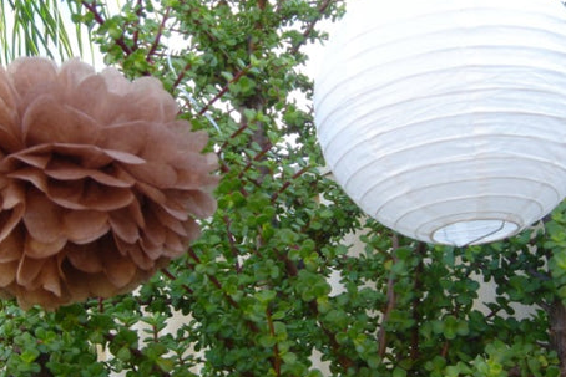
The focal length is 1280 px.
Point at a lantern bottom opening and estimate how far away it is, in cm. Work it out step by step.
Position in the image: (474, 232)
Endpoints: (433, 237), (519, 227)
Span in pixels = sqrt((519 - 433)^2 + (237 - 227)^2) = 87 px
Real span: about 9.8 cm
Distance = focal length * real span / span in pixels = 1280 * 9.8 / 87 = 144.2 cm
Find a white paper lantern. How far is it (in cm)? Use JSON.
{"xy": [459, 102], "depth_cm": 124.0}
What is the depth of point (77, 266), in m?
1.275
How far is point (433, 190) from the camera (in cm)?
129.3
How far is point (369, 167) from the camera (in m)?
1.319
